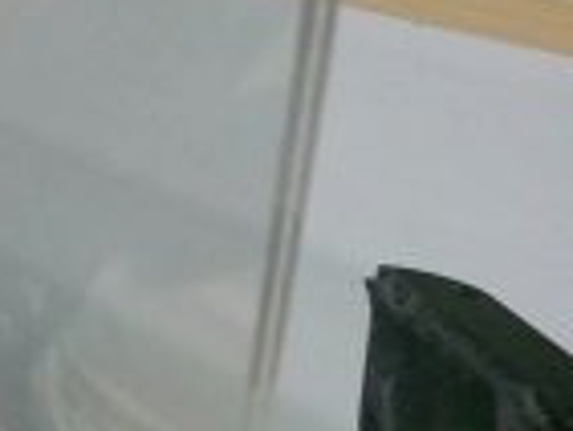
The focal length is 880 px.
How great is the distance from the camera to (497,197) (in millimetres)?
388

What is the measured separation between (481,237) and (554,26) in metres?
0.183

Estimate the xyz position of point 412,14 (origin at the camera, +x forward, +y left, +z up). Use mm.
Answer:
(521, -64, 109)

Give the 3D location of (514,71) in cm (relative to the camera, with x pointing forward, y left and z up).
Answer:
(45.2, -10.1, 6.6)

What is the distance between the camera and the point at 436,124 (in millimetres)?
425

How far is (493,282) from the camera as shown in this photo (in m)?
0.352

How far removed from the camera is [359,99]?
44.0 centimetres

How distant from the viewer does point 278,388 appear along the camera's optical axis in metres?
0.313

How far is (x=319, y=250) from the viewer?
366 mm

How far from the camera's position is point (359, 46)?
0.473 meters

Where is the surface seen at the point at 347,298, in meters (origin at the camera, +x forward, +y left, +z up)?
(0.345, -0.021, -0.032)

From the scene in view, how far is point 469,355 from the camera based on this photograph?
9.1 cm

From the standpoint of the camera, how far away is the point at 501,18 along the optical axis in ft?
1.694
